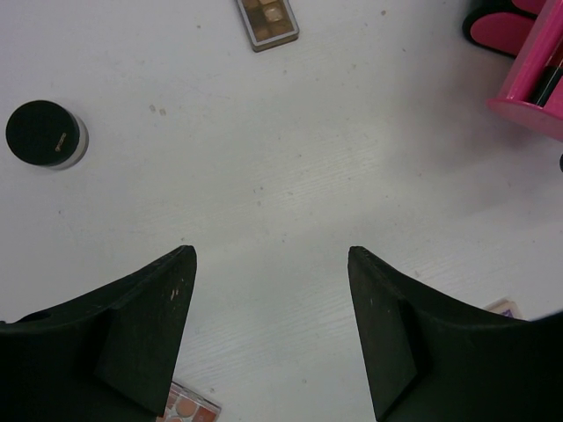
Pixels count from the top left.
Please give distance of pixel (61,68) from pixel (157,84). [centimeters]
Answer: roughly 9.8 cm
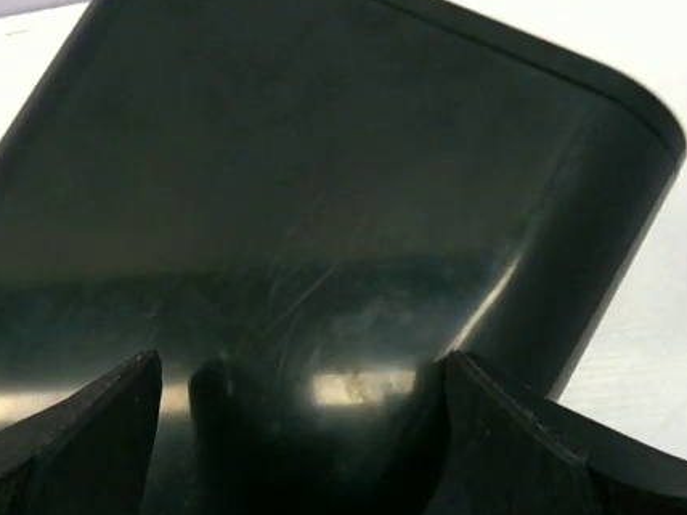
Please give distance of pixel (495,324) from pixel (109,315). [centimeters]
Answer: roughly 10.4 cm
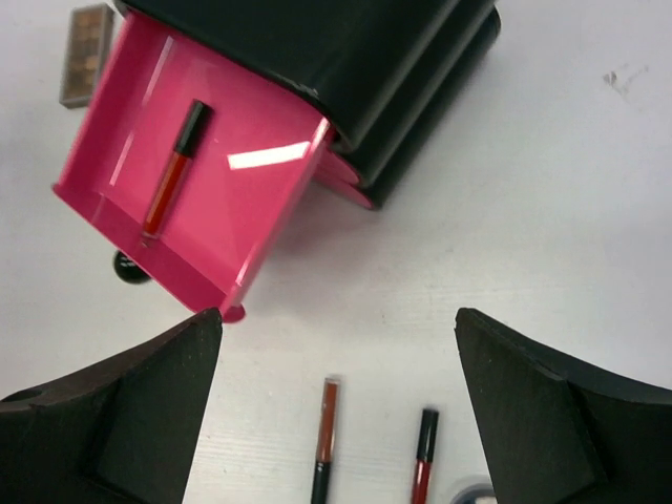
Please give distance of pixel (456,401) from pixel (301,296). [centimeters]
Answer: roughly 15.8 cm
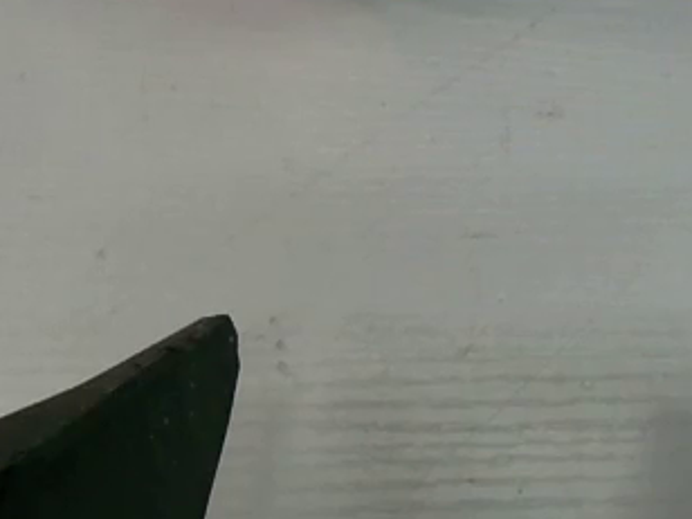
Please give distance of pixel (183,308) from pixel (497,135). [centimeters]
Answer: roughly 7.9 cm
